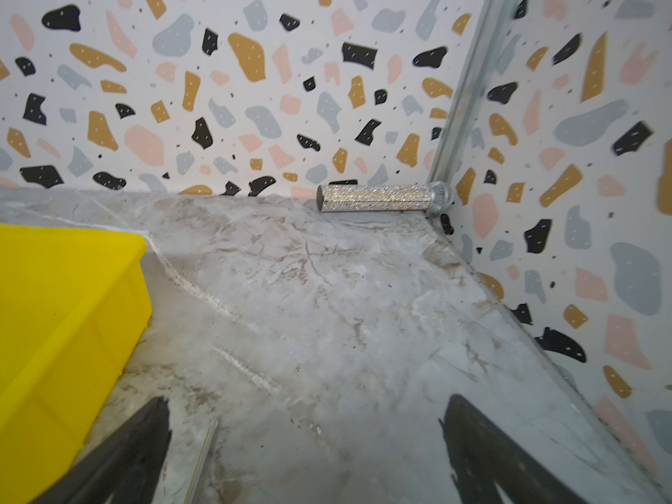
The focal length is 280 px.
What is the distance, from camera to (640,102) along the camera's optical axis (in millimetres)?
282

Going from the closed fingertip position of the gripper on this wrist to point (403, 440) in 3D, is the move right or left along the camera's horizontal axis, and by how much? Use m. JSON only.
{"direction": "right", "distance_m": 0.057}

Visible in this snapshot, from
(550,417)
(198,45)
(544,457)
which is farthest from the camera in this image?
(198,45)

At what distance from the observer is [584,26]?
325 mm

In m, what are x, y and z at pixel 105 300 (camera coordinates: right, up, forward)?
(-0.150, -0.030, 0.169)

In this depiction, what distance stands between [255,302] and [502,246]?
34.7cm

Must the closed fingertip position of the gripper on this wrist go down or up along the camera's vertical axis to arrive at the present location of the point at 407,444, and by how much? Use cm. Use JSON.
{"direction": "down", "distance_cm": 7.5}

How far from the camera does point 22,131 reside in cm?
37.2

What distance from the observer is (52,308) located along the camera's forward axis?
22.8cm

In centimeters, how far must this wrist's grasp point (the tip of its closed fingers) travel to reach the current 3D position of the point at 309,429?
12.4

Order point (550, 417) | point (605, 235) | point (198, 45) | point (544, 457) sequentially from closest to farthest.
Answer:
point (544, 457), point (550, 417), point (605, 235), point (198, 45)

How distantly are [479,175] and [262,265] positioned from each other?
36.1 cm

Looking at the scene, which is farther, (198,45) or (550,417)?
(198,45)

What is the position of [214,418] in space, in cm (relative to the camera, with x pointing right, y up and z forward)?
(-8.5, -10.8, 18.9)

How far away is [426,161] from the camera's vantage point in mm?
529

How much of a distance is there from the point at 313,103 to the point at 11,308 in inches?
16.71

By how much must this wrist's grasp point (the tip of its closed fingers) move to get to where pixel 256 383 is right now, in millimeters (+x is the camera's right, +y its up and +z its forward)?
(-52, -46, 122)

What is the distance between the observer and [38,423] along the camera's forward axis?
126 mm

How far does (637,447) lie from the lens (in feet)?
0.914

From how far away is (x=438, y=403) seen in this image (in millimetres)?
231

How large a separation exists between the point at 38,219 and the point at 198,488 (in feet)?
1.261

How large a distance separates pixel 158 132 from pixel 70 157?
0.146 m

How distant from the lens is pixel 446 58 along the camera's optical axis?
1.464 ft

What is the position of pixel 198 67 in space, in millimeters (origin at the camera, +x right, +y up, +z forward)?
(-197, 247, 383)

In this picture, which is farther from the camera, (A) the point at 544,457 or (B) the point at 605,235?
(B) the point at 605,235

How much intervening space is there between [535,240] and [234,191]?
1.466 ft

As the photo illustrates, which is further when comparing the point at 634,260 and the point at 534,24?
the point at 534,24
